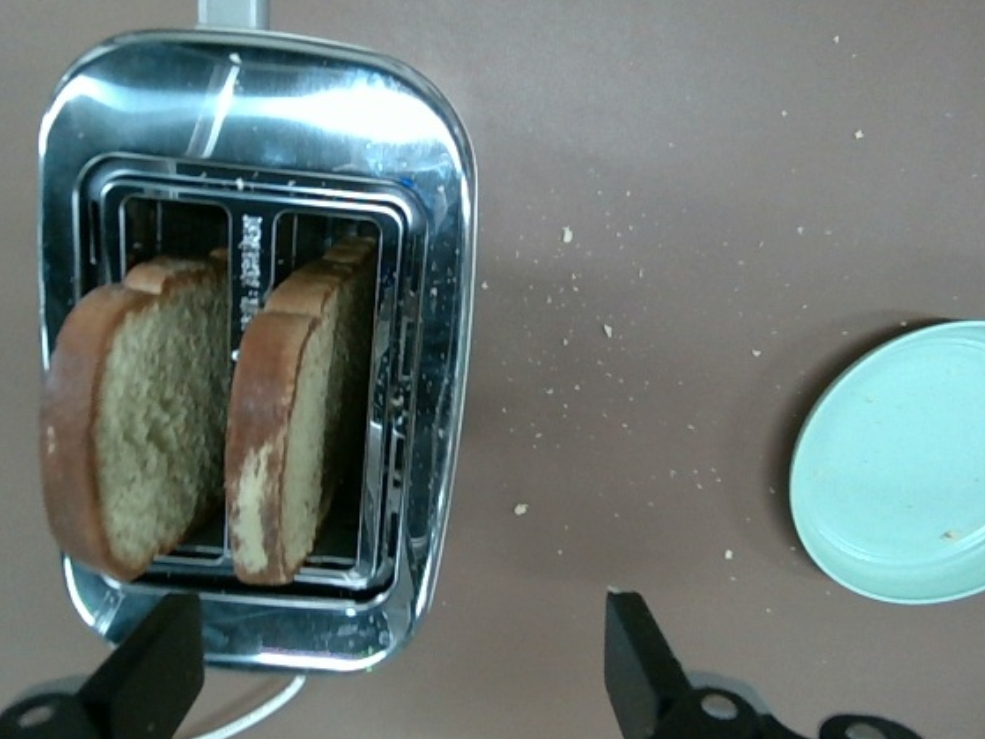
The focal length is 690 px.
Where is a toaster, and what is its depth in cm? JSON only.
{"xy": [229, 133], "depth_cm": 22.3}
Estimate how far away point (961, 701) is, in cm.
51.2
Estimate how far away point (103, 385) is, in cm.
20.5
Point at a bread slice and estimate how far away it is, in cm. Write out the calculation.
Location: (136, 383)
Endpoints: (134, 268), (134, 577)
Apparent size = 577 - 268 = 309 px
Actual size ~ 10.7 cm
Distance = focal length * actual size / apparent size = 690 * 10.7 / 309 = 23.9 cm
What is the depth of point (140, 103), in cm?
22.0
